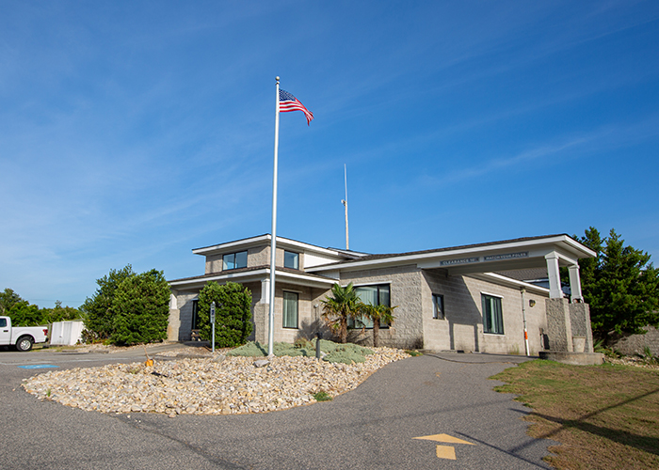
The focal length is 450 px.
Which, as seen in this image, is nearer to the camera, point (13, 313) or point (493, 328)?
point (493, 328)

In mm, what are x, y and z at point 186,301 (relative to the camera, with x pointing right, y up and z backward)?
(-7503, -3491, -23656)

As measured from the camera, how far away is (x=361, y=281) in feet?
65.9

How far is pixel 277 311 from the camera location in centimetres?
1962

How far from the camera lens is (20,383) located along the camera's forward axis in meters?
9.60

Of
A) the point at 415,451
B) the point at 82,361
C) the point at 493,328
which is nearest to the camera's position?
the point at 415,451

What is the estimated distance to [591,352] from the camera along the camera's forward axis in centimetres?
1439

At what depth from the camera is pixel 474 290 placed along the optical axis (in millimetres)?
22078

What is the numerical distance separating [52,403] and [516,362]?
40.4 feet

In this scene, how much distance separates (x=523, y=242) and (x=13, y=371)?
15.8 m

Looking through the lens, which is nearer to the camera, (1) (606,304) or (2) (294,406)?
(2) (294,406)

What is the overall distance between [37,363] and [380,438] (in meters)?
12.2

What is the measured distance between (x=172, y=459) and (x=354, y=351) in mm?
9732

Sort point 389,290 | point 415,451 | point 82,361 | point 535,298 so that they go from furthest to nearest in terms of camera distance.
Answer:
point 535,298
point 389,290
point 82,361
point 415,451

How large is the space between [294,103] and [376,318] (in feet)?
28.2

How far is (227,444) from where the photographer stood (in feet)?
18.0

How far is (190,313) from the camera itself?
76.8ft

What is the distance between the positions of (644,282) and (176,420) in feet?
75.7

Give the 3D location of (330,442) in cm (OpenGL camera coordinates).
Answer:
(2, -263, -571)

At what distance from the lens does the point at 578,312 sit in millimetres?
15320

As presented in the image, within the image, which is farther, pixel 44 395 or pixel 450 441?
pixel 44 395

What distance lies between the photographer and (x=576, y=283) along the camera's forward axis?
16781mm

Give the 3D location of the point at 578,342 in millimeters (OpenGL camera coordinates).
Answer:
(8176, -3539, -14766)
